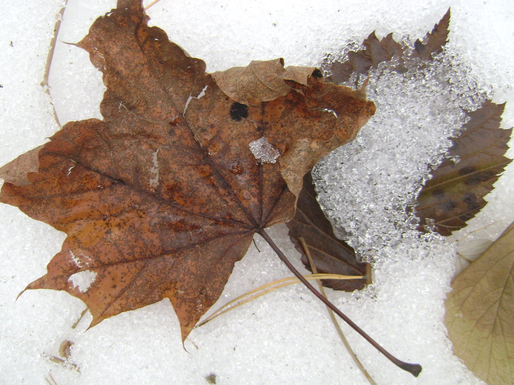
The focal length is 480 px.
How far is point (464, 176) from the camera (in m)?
0.148
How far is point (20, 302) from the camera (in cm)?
16.1
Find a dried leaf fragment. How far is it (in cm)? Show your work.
Location: (466, 172)
Opposite edges: (434, 227), (504, 104)
Span in pixels = sqrt((504 - 434)^2 + (227 - 104)^2) = 142 px
Actual span ≈ 4.4 cm
Distance from the camera = focal length * actual span / span in pixels = 480 * 4.4 / 142 = 14.9 cm
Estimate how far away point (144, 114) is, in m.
0.133
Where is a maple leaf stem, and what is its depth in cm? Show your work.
Location: (339, 312)
Opposite edges: (257, 232), (416, 375)
Span in pixels = sqrt((416 - 257)^2 + (375 - 232)^2) = 214 px
Actual span ≈ 6.3 cm
Distance from the camera = focal length * actual span / span in pixels = 480 * 6.3 / 214 = 14.1 cm
